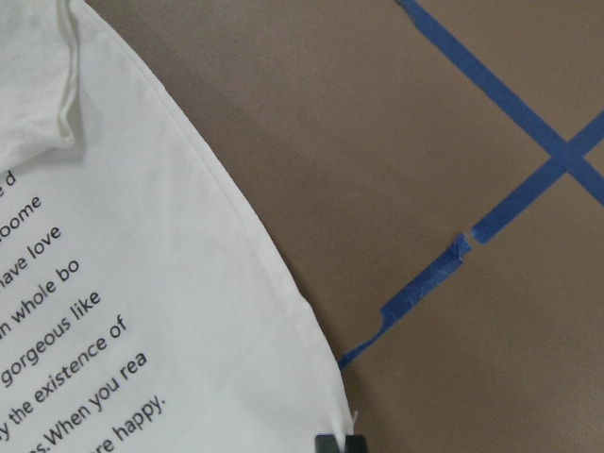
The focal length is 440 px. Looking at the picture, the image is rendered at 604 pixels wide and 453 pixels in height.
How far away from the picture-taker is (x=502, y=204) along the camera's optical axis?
0.697 ft

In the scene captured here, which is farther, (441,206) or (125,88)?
(125,88)

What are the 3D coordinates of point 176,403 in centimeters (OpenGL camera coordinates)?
(-6.5, -9.2, -22.4)

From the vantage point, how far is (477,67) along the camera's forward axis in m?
0.221

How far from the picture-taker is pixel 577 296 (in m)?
0.203

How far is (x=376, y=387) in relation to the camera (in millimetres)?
213

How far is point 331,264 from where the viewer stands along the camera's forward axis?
0.223m

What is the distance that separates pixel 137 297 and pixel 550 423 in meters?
0.212

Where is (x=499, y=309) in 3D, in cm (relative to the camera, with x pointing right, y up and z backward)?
(9.4, -4.0, -20.8)

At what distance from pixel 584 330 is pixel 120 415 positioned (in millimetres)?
233

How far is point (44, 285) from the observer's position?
243mm

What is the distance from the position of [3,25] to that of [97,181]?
0.125 m

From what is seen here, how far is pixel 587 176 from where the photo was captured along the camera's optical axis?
20.7 cm

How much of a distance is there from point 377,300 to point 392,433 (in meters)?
0.064

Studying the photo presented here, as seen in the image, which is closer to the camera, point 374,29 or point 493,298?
point 493,298

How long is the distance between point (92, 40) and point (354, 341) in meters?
0.231

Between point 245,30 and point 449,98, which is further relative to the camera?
point 245,30

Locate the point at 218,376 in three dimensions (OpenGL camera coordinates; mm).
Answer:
(-43, -76, -220)

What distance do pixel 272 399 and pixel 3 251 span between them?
17.7 centimetres

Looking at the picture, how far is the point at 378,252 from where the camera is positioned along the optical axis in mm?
220

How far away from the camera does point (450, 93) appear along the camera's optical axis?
222 millimetres
